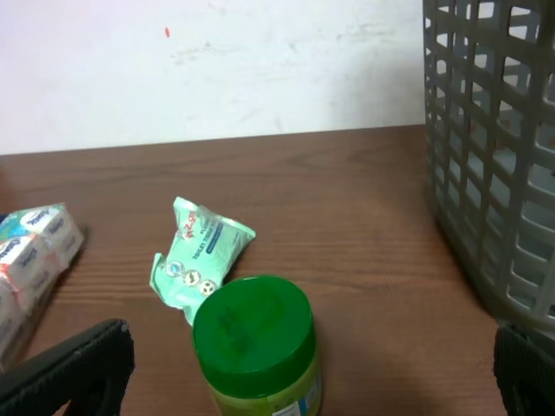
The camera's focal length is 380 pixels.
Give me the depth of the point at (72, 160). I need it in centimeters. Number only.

63.4

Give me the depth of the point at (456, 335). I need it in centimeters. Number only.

27.0

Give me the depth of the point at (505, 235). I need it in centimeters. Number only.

21.3

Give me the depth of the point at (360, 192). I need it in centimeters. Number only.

45.0

